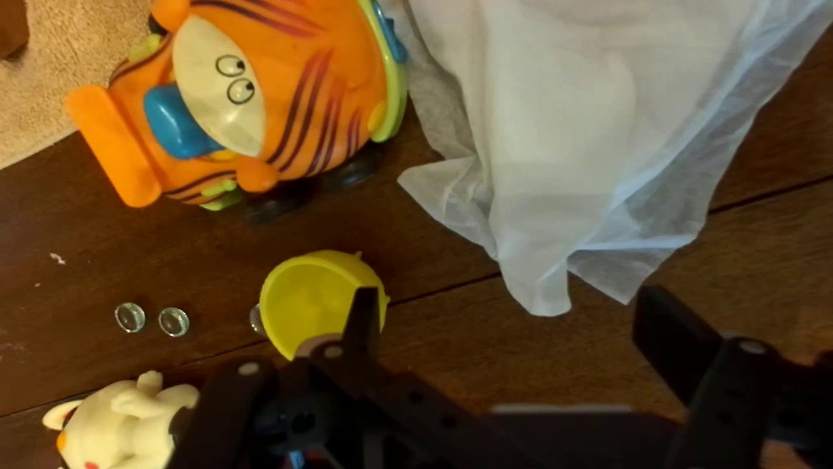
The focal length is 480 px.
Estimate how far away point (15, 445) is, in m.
0.39
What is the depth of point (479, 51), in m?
0.17
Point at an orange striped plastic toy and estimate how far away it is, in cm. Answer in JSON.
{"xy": [294, 85], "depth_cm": 16.5}
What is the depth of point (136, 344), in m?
0.31
